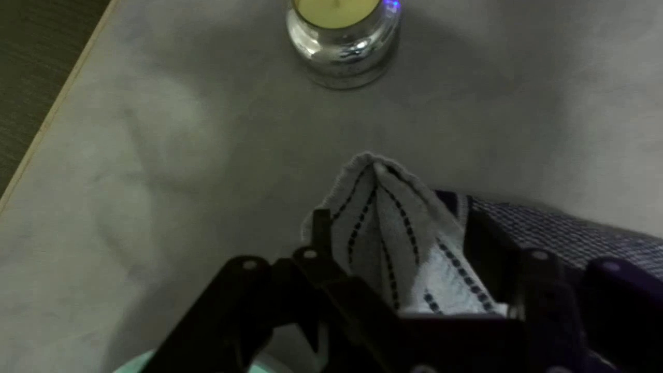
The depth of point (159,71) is 321 millimetres.
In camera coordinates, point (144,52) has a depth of 327 millimetres.
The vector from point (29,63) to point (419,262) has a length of 1618 millimetres.
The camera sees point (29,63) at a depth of 1312 millimetres.
